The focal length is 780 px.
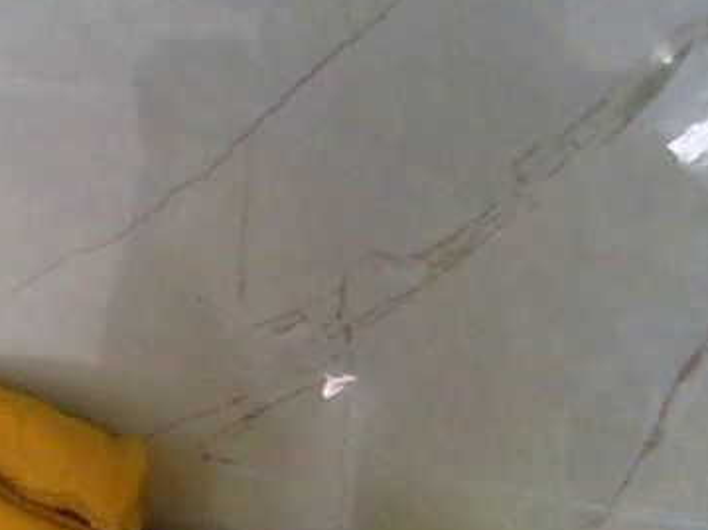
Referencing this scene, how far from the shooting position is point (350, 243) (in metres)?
0.065

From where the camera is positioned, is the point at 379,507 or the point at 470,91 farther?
the point at 379,507

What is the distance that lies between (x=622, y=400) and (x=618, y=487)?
0.011 metres

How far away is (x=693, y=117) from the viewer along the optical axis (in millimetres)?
60

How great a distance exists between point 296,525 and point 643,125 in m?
0.052

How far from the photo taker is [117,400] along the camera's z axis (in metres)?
0.074

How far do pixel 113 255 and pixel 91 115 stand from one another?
12 millimetres

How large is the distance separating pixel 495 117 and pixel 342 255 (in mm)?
16

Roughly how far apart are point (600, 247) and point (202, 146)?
33 millimetres

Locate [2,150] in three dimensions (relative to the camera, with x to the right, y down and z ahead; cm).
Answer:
(-2.9, -0.9, 6.2)

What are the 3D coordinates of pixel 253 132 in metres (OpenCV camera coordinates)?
(-0.008, -0.010, 0.061)

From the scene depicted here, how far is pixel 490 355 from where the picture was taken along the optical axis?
7.1cm

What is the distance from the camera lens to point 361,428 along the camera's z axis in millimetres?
75

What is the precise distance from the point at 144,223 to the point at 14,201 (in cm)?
1.1

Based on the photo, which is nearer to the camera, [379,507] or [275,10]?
[275,10]

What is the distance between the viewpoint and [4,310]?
6.9 cm

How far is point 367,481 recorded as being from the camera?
7.8cm

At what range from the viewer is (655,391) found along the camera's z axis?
72 millimetres

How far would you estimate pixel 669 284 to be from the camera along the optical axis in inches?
2.62

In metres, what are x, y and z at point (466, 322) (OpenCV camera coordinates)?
(0.010, 0.005, 0.069)
